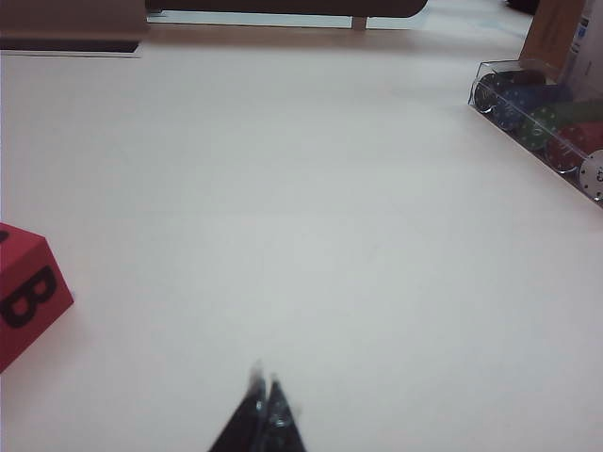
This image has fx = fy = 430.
How long is a straight line from the fingertips to the red block near 34,292 in mm? Just the number.
178
